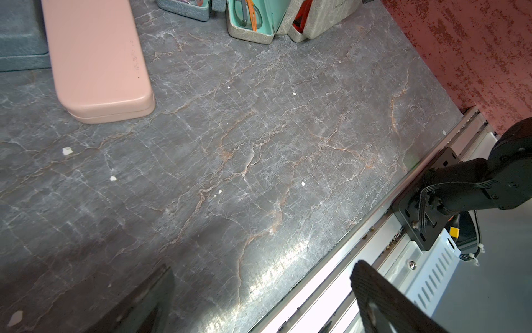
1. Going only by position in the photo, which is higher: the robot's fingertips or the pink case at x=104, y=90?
The pink case at x=104, y=90
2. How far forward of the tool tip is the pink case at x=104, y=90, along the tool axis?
~109 mm
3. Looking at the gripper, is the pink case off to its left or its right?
Left
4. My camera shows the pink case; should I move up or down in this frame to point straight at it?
Up
